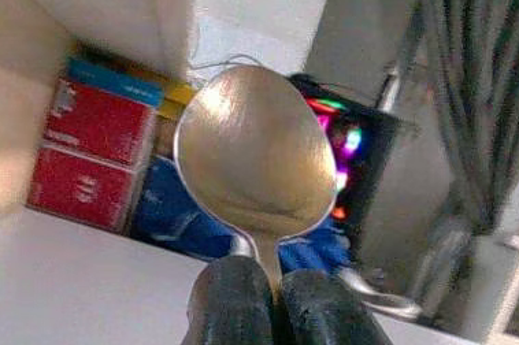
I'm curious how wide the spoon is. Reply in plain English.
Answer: To fit around the spoon, the fingers should spread 43 mm.
